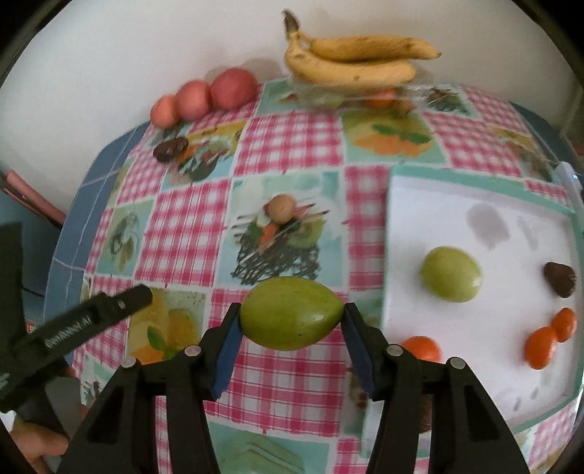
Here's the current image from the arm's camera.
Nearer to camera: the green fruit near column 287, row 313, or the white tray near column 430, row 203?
The closer one is the green fruit.
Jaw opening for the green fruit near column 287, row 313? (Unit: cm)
Best guess: 5.0 cm.
